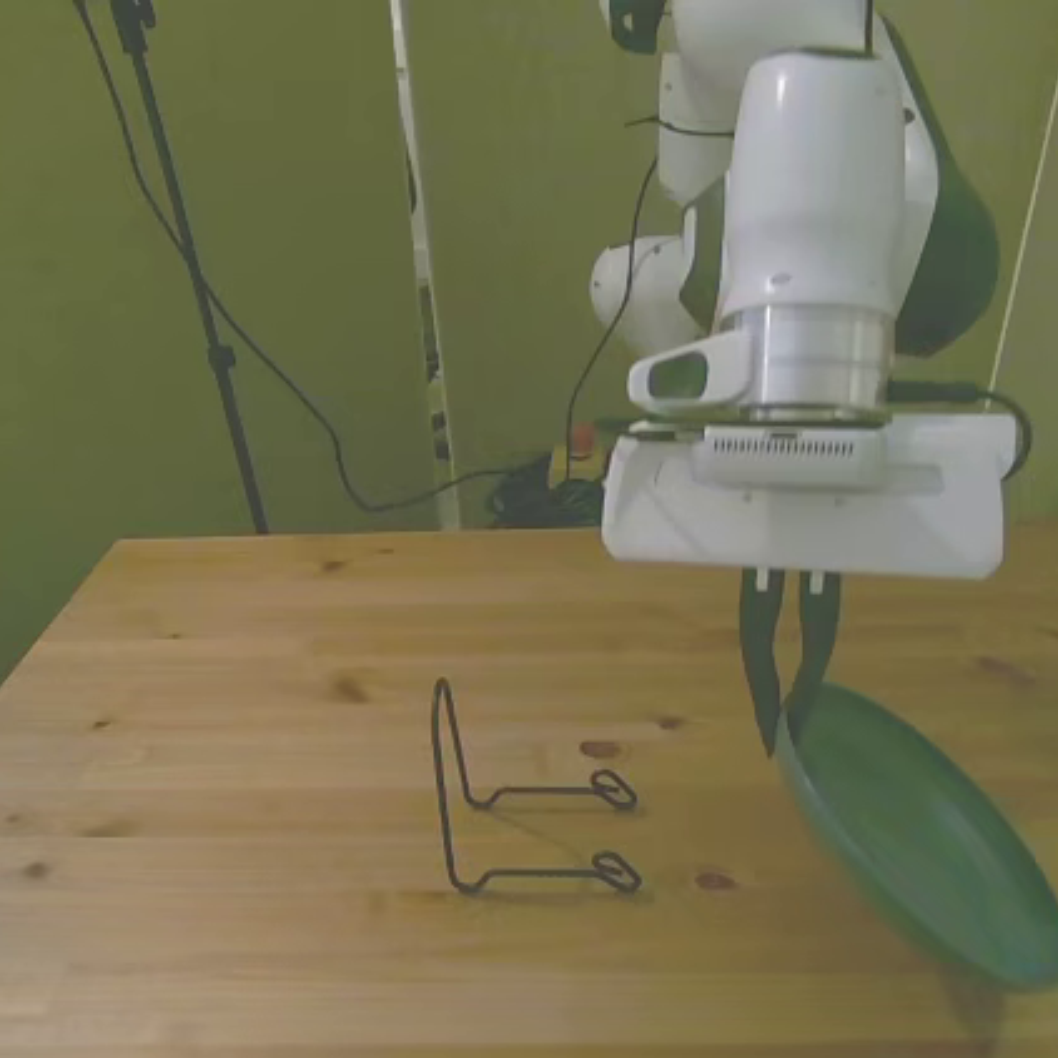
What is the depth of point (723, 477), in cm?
50.0
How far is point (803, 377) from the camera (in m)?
0.457
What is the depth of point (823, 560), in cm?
48.5
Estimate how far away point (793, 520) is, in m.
0.488
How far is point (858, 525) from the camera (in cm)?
47.8
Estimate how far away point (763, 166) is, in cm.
46.0
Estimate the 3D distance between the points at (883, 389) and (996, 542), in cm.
9.0
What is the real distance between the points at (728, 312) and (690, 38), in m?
0.291
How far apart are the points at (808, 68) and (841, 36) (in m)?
0.208
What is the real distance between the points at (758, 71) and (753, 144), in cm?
4.2
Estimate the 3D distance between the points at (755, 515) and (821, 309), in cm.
10.3
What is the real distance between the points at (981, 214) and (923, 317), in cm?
6.2
